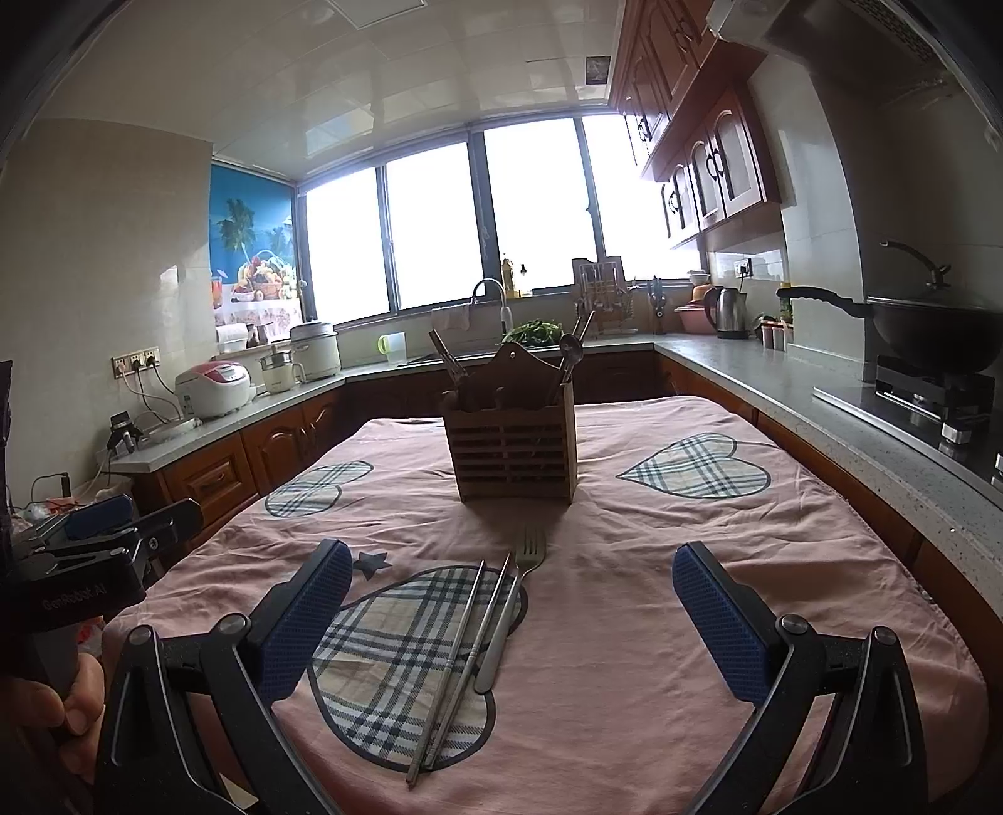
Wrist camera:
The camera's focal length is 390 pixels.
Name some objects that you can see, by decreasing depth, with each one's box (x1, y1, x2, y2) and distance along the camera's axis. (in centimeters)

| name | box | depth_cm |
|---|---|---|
| green leafy vegetable | [504, 320, 563, 347] | 179.6 |
| white rice cooker | [290, 321, 341, 381] | 177.1 |
| electric kettle | [703, 285, 748, 339] | 141.5 |
| white rice cooker | [175, 360, 253, 419] | 112.4 |
| wooden utensil holder | [444, 382, 577, 504] | 45.0 |
| silver fork | [474, 528, 547, 694] | 35.0 |

